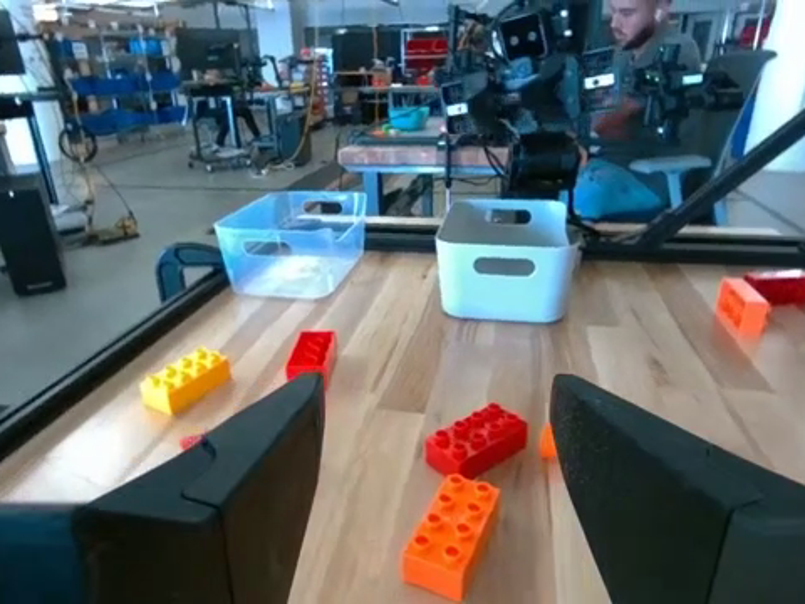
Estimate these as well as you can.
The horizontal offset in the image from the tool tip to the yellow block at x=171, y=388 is eighteen centimetres left.
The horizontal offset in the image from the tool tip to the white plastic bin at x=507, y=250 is nine centimetres right.
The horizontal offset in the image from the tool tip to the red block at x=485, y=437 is four centimetres right.
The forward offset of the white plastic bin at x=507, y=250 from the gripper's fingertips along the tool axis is forty centimetres.
